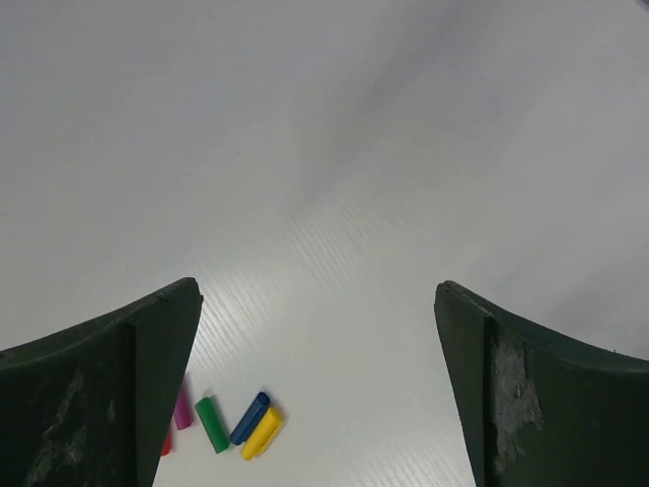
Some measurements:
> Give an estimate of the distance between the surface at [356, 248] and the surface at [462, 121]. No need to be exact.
12 cm
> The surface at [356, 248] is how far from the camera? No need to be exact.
30 cm
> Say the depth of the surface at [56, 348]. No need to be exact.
8 cm
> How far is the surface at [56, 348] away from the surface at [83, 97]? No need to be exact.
38 cm
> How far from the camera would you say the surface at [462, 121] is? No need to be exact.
29 cm
